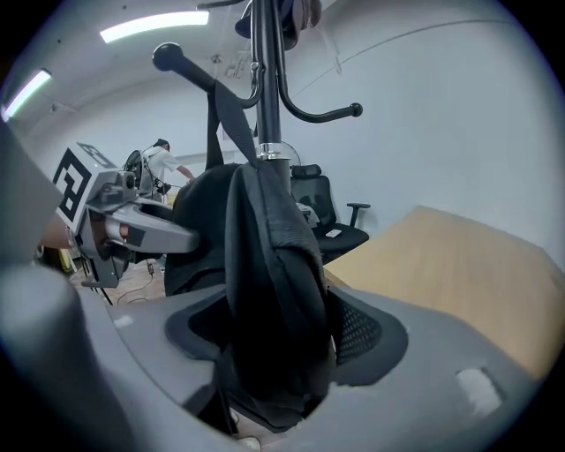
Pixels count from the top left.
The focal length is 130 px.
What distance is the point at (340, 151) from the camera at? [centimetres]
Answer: The depth is 116.8 centimetres.
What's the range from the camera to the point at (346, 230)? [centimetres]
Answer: The point at (346, 230) sits about 108.8 centimetres away.
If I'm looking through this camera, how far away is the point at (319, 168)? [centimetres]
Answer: 137.2 centimetres from the camera.
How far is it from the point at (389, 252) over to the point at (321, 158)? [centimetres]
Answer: About 136.2 centimetres, straight-line.
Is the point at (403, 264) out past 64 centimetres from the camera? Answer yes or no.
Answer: No
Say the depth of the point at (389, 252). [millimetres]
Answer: It's roughly 308 millimetres from the lens.
